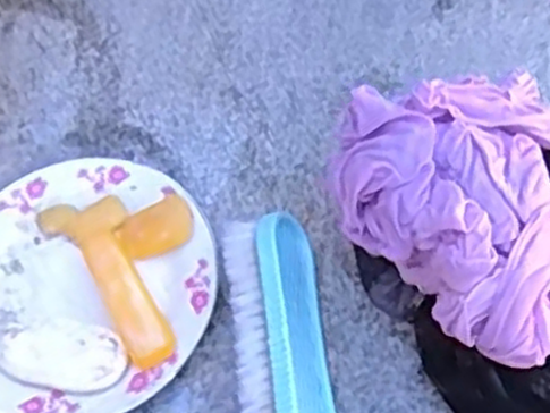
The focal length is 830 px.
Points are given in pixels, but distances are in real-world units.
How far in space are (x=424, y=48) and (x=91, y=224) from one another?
0.268 meters

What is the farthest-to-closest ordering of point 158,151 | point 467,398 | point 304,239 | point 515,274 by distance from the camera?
1. point 158,151
2. point 304,239
3. point 467,398
4. point 515,274

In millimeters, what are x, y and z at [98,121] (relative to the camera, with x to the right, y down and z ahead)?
(-126, -61, 615)

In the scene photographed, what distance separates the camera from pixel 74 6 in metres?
0.663

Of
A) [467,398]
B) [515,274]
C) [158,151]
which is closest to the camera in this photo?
[515,274]

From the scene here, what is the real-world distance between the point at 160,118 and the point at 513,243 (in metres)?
0.295

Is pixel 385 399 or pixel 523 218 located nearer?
pixel 523 218

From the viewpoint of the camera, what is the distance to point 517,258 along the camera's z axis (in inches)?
15.95

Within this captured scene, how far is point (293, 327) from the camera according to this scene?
49.4 cm

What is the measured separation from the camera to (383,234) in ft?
1.499

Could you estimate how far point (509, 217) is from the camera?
40.7 cm

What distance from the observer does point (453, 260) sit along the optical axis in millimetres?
411

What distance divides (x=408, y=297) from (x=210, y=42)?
0.828 ft

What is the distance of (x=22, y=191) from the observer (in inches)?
22.73

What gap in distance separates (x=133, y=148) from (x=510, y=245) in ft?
0.981

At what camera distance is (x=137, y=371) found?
514mm

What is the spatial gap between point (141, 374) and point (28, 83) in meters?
0.249

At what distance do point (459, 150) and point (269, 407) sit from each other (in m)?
0.179

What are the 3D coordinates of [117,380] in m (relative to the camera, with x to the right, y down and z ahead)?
(-0.093, 0.104, 0.513)

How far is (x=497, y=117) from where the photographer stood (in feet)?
1.494

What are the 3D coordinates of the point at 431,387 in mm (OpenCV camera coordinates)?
(96, 111, 505)

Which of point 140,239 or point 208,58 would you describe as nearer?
point 140,239

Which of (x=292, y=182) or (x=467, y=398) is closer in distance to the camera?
(x=467, y=398)
